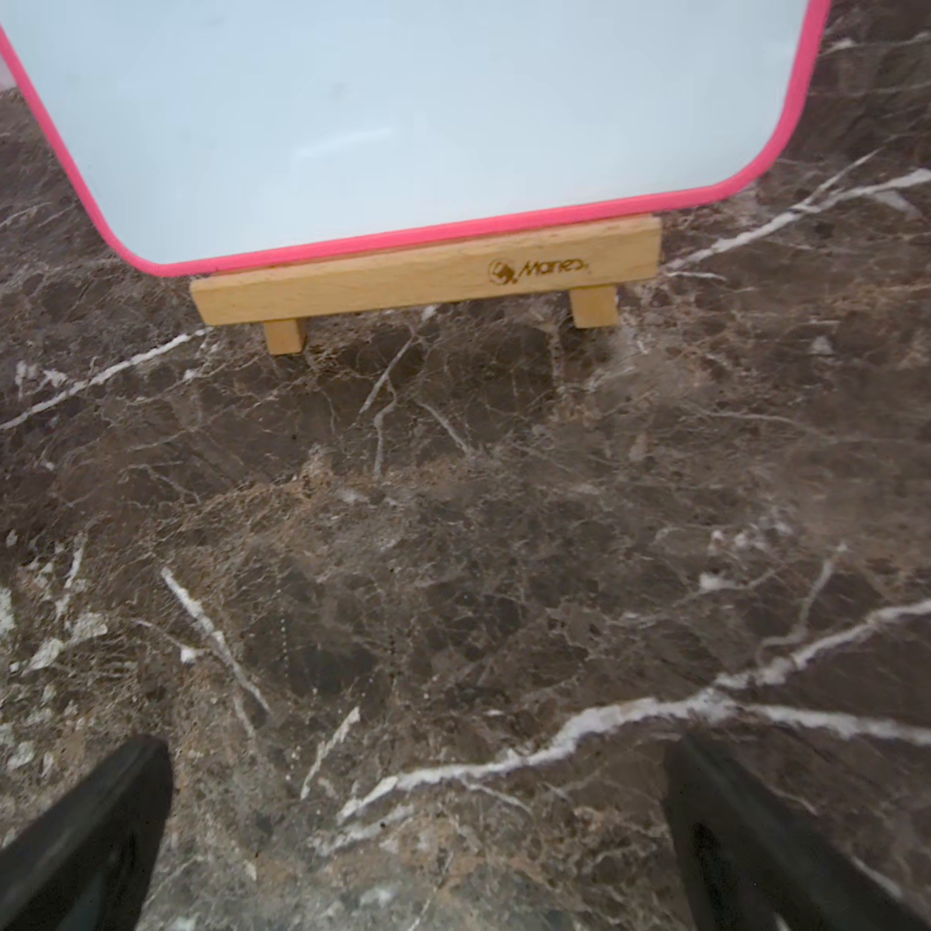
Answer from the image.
[INFO] in-plane offset from the gripper axis to the wooden easel at column 582, row 260: right by 2.5 inches, up by 2.6 inches
